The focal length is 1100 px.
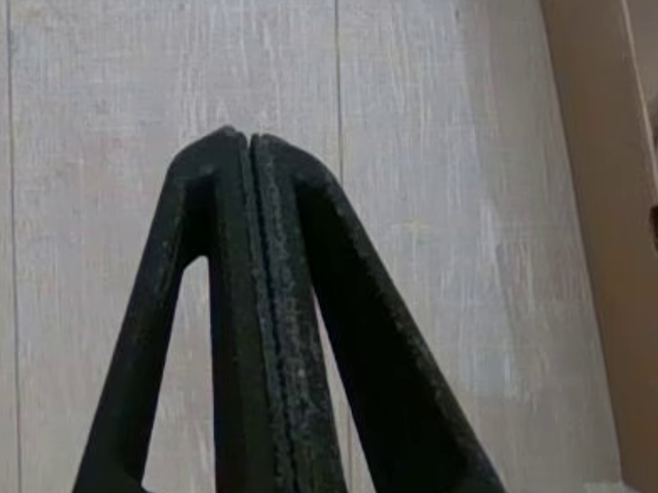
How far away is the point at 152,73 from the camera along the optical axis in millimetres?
675

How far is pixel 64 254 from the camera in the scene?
67.1cm

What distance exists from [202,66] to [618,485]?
361 mm

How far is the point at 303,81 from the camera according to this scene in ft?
2.249

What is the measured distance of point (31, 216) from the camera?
2.193 ft

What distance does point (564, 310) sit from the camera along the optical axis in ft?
2.298

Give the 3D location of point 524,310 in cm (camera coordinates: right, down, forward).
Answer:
(11.5, 3.9, 69.9)

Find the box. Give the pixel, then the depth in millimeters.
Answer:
(615, 153), 619 millimeters

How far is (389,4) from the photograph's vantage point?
2.266ft

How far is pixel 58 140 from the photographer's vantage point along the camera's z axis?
0.670 m

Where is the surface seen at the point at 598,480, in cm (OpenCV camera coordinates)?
(15.9, 14.2, 70.1)

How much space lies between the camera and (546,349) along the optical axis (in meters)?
0.700
